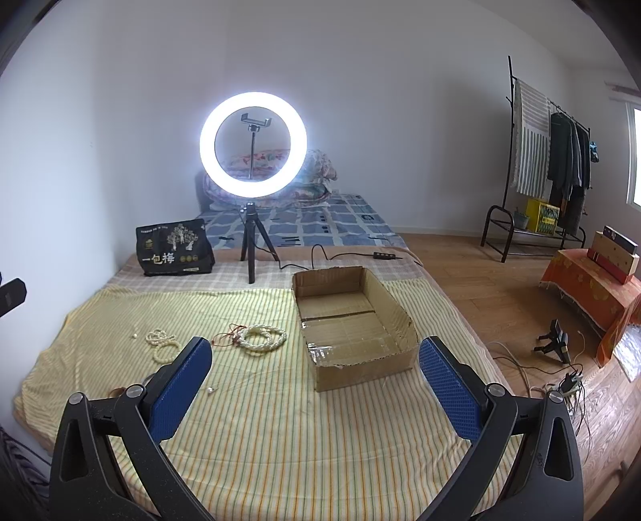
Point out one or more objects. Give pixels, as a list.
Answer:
- box [395, 353]

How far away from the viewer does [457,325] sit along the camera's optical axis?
17.45 inches

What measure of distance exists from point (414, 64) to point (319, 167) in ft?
4.133

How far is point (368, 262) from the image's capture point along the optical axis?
2.316ft

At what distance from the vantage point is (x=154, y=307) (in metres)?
0.488

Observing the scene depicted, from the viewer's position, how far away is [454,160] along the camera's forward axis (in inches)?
65.01

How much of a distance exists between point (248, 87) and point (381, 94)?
3.201ft

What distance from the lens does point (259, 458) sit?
0.232m

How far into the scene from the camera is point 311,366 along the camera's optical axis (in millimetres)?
333

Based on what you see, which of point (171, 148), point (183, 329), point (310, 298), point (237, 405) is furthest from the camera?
point (171, 148)

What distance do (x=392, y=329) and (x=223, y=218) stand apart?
3.383 feet

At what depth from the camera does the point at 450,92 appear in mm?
1379

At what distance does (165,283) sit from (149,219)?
0.418 m

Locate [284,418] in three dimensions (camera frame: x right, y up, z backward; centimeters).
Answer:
(-4.2, -20.7, -28.9)

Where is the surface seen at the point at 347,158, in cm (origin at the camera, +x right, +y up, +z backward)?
(23.7, 79.1, -168.5)

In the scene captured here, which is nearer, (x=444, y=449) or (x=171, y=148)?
(x=444, y=449)

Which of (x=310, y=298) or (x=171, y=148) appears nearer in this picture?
(x=310, y=298)

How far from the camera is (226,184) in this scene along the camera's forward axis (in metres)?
0.560
